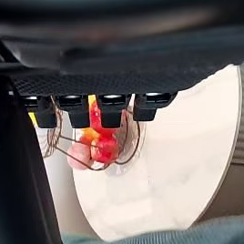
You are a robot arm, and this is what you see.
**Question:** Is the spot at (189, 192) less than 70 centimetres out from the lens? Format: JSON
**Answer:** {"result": true}

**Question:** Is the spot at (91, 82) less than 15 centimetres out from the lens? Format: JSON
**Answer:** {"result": true}

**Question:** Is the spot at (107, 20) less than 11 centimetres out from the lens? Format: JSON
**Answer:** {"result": true}

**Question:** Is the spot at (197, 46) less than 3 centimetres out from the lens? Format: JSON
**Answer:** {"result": false}

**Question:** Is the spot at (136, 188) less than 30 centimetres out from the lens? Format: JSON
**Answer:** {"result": false}

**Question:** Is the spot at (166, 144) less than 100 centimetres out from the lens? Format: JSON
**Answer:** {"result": true}

